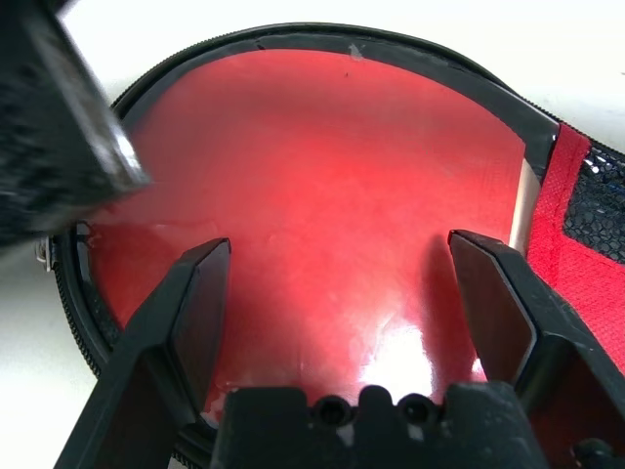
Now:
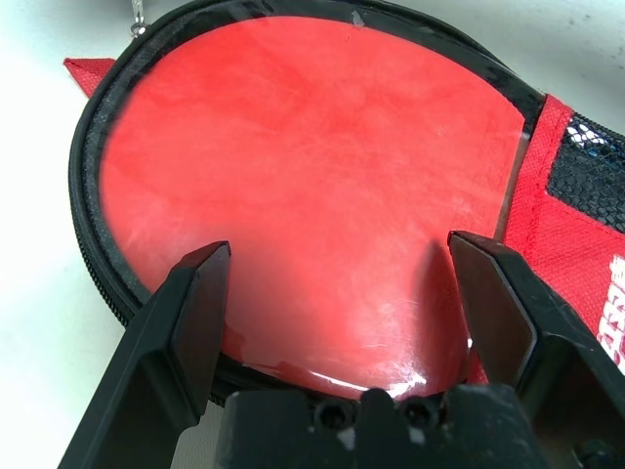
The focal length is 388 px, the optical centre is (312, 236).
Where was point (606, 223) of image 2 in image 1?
out of view
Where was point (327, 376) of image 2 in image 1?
hidden
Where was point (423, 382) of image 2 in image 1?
hidden
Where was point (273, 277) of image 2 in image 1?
[284, 338]
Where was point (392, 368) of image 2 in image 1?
hidden
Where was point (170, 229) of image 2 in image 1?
hidden
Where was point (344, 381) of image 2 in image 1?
hidden
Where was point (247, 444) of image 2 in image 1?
on the gripper
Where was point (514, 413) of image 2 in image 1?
on the gripper
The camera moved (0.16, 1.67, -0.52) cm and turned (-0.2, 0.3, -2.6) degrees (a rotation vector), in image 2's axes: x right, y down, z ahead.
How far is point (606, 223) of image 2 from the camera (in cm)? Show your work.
In image 1: out of view, so can't triangulate
Depth ≈ 14.5 cm
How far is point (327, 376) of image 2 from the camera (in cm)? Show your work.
In image 1: hidden, so can't triangulate
Depth ≈ 11.2 cm
